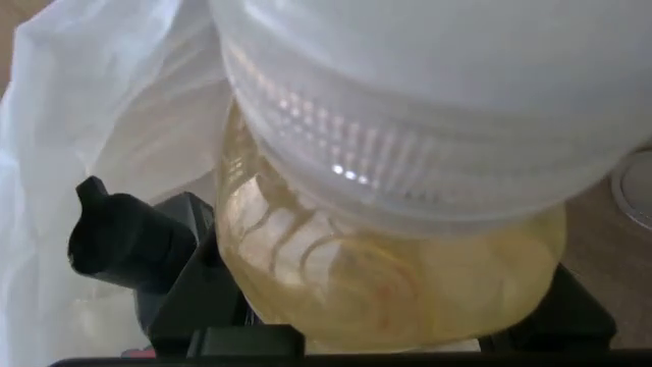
From this vantage point, how far off is point (623, 257)? [millimeters] About 187 mm
How far does point (114, 314) sit from point (197, 188)? [millimeters] About 103 mm
Please report how much more distance separates the camera from point (114, 314) than from point (74, 48). [millimeters] About 69 mm
